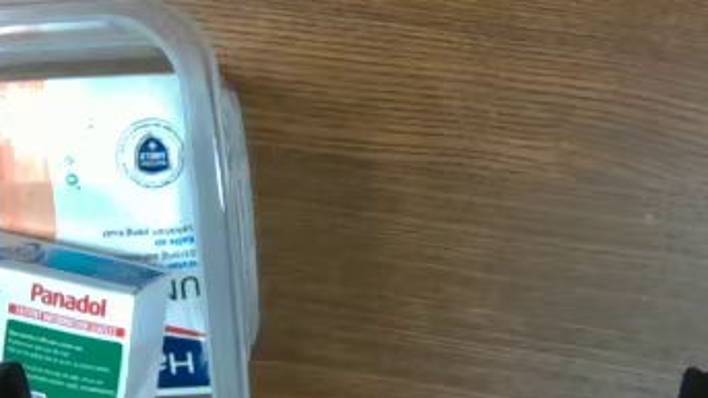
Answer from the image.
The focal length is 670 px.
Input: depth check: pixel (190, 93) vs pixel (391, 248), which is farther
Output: Pixel (391, 248).
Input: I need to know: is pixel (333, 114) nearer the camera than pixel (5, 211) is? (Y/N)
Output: N.
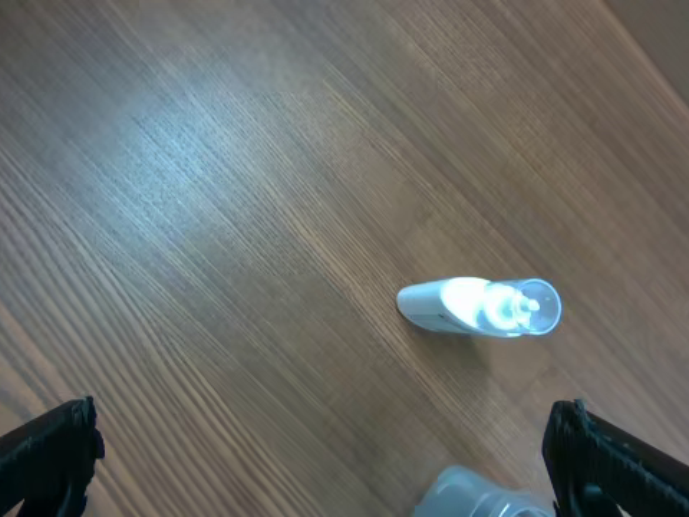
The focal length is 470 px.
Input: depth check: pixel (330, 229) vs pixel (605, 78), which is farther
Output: Pixel (605, 78).
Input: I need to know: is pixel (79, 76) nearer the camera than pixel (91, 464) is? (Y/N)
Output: N.
